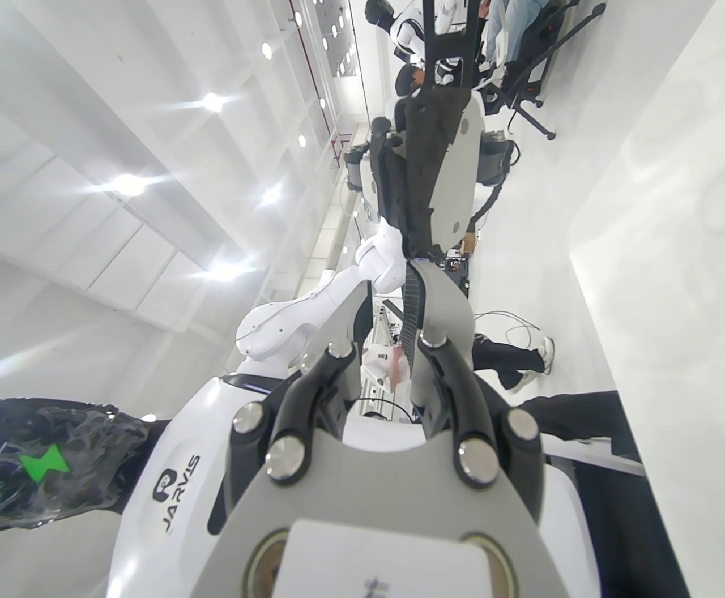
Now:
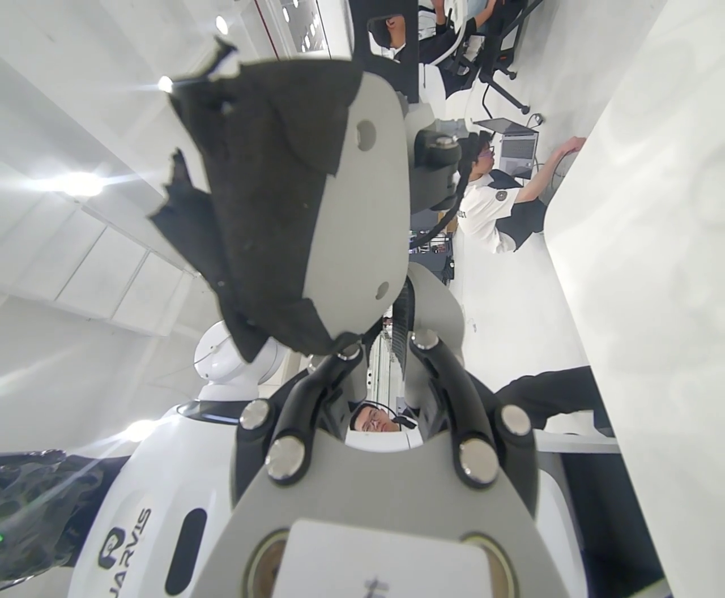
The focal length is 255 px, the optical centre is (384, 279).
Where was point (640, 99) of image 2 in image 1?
[658, 127]
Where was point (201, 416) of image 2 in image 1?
[241, 385]
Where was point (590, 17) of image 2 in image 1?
[616, 56]
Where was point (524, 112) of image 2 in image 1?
[550, 138]
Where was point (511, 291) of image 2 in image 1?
[526, 313]
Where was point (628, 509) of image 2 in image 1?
[643, 529]
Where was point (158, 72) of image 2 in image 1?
[205, 90]
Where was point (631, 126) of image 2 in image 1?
[650, 149]
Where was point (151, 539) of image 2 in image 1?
[198, 484]
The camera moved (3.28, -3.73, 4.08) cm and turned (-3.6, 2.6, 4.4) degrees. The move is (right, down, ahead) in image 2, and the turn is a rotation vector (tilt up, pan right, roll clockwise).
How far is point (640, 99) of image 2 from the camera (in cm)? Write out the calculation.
In image 1: (658, 127)
Lens distortion: small
Without the rotation = (658, 127) rotated by (3.6, -2.6, -4.4) degrees = (632, 92)
Disparity in x = 632 - 640 = -8 px, too small to triangulate
Depth ≈ 24.1 cm
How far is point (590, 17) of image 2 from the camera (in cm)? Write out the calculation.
In image 1: (616, 56)
Lens distortion: small
Without the rotation = (616, 56) rotated by (3.6, -2.6, -4.4) degrees = (590, 18)
Disparity in y = 18 - 17 = 1 px, too small to triangulate
Depth ≈ 123.5 cm
